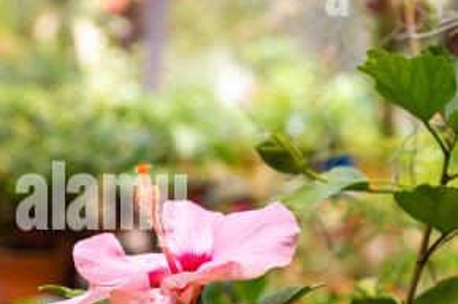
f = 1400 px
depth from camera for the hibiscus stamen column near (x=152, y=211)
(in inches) about 27.4 inches
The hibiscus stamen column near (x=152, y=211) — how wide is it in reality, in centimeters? about 1.0 centimeters
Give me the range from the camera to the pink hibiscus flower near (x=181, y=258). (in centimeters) about 69.9 centimeters
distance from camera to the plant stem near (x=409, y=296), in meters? about 0.756 meters
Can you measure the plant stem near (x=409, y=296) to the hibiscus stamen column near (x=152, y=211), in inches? about 6.3 inches
